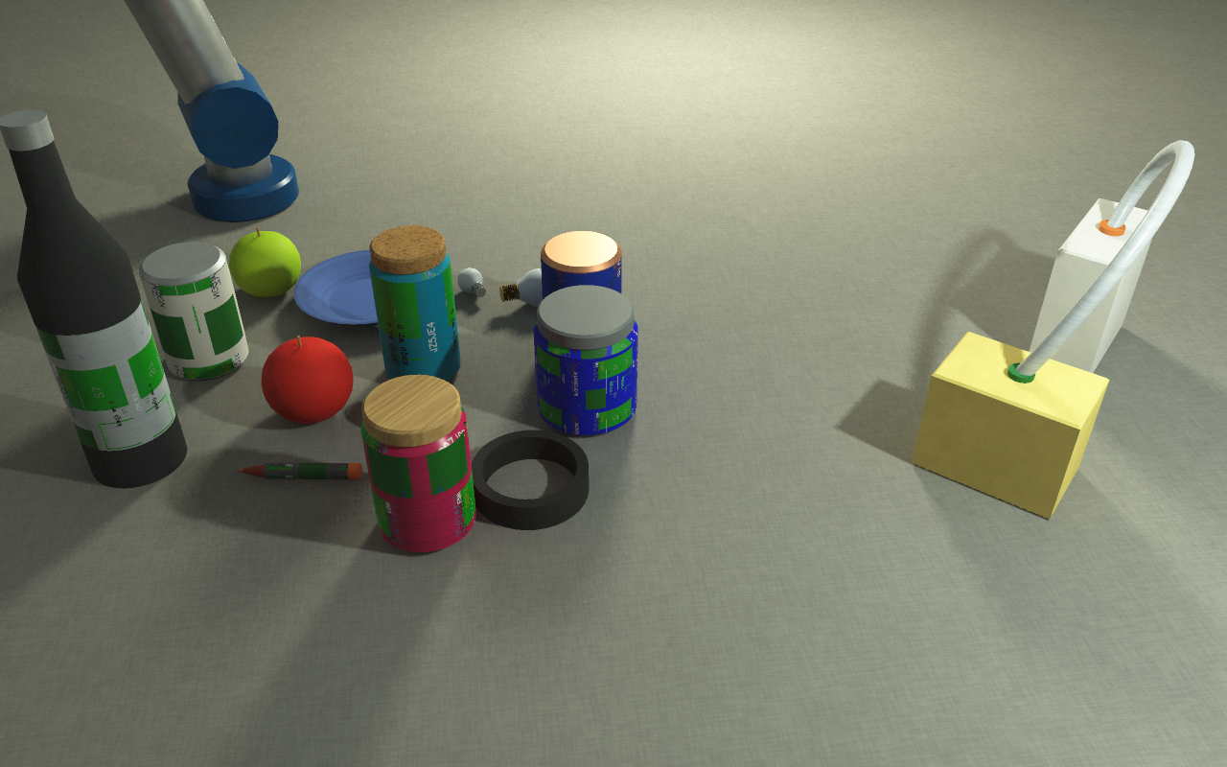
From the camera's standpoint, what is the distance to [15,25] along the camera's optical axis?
1.803 m

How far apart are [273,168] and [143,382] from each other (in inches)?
20.36

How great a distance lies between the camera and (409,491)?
0.757 metres

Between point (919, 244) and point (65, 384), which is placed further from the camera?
point (919, 244)

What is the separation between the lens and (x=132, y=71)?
1626mm

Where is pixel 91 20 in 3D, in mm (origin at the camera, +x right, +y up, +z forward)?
(-904, 628, 1824)

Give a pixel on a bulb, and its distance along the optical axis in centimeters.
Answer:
[524, 289], 106.0 centimeters

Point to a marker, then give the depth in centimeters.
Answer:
(306, 471), 86.0 centimeters

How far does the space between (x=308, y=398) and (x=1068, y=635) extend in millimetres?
617

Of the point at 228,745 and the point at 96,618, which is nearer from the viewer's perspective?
the point at 228,745

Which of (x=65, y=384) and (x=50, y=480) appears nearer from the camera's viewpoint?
(x=65, y=384)

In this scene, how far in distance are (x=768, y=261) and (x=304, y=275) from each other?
1.628ft

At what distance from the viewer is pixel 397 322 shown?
0.920 meters

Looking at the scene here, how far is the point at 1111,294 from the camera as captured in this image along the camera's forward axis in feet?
3.012

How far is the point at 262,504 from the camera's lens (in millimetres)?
844

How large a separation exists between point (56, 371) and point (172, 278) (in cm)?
14.6

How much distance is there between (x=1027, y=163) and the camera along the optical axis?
1365 mm

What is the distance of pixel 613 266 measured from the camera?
3.092 ft

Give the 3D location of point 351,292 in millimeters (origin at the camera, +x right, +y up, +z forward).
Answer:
(-273, 94, 1097)
